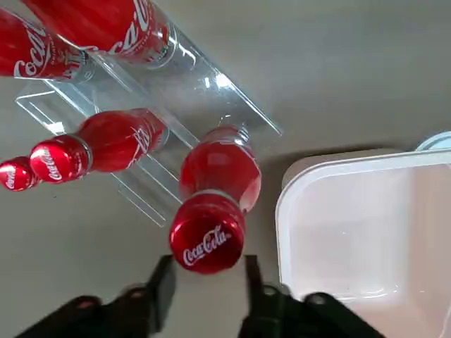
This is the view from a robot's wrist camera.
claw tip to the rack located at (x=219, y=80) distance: 0.30 metres
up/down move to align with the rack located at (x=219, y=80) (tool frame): up 0.16 metres
